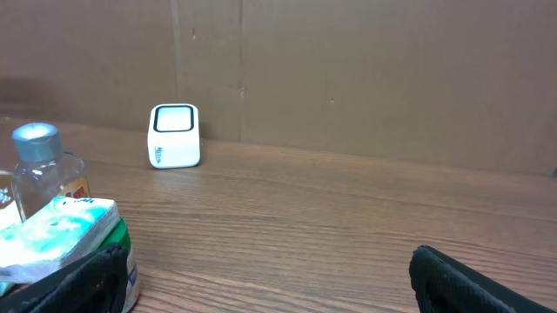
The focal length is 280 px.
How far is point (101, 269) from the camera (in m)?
0.081
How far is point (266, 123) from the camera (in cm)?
62.5
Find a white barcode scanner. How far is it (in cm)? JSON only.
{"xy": [172, 136], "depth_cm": 50.7}
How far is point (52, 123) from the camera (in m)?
0.707
